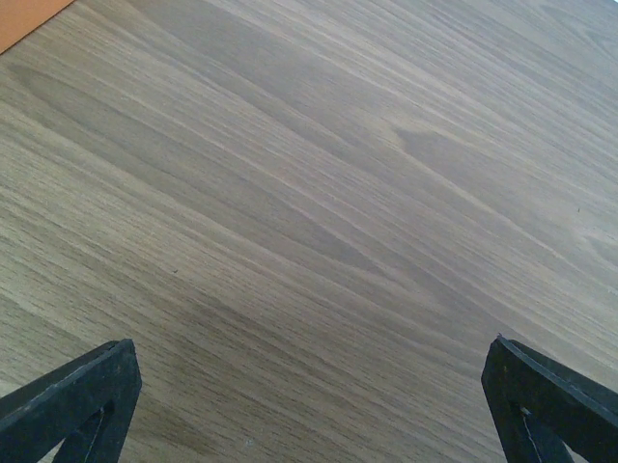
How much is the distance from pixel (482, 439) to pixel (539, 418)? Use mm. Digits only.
73
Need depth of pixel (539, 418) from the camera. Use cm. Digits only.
7.4
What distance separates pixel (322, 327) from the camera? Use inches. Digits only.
5.3
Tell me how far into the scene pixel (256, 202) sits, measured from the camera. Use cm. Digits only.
14.5
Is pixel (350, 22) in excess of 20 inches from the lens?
No.
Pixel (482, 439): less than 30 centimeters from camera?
Yes.
